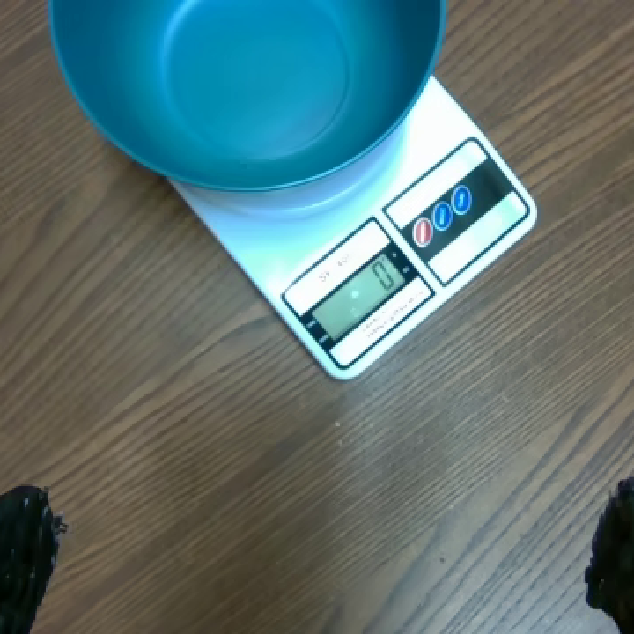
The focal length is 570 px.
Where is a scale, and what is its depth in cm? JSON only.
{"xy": [358, 245], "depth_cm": 31.4}
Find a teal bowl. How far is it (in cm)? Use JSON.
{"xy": [245, 90], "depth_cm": 29.9}
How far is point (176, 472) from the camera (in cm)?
32.2
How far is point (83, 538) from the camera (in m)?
0.32
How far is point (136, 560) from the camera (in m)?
0.32
